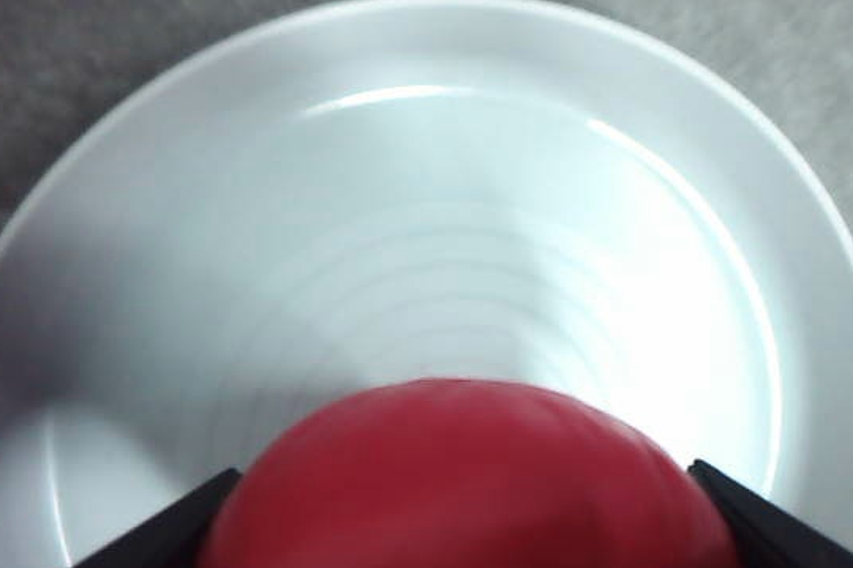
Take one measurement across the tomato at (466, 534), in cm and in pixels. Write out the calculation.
Physical size: about 6.8 cm
Edge pixels: (209, 534), (728, 534)
Size in pixels = 728 - 209 = 519 px
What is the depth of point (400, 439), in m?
0.086
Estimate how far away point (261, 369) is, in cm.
14.4
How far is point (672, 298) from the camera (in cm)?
15.9
